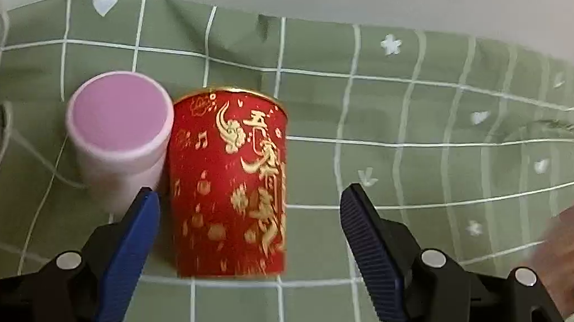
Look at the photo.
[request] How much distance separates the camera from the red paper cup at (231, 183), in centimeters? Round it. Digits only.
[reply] 14
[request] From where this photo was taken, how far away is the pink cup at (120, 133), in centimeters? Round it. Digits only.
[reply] 14
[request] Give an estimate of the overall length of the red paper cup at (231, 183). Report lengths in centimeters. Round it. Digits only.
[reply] 8
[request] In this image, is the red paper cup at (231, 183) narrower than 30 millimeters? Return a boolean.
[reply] false
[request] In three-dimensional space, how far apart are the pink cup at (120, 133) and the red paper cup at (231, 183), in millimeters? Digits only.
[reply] 52
